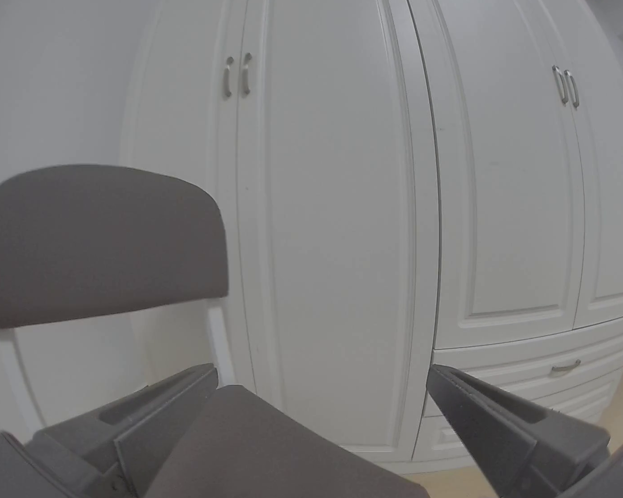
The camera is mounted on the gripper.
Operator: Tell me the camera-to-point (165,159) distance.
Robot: It's about 49.0 centimeters away.
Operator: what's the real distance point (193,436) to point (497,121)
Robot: About 74.6 centimeters apart.
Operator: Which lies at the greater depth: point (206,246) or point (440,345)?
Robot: Point (440,345) is further.
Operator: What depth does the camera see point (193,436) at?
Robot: Somewhere near 23.3 centimeters.
